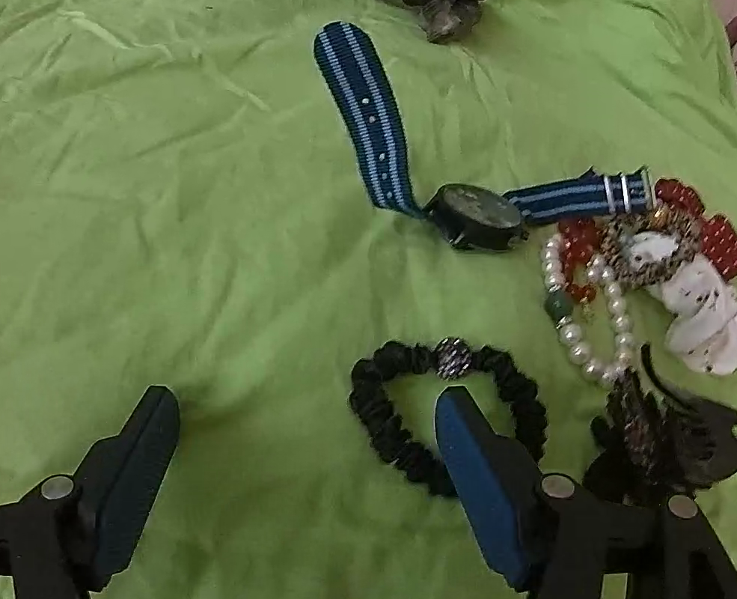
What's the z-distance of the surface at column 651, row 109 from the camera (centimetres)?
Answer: About 36.1 centimetres
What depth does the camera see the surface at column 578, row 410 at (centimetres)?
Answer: About 15.8 centimetres
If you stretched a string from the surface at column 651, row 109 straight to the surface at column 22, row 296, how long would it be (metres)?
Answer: About 0.496 metres
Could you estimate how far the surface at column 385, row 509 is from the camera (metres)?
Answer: About 0.119 metres
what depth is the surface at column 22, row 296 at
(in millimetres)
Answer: About 114 millimetres
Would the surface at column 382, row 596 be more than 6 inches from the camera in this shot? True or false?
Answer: False
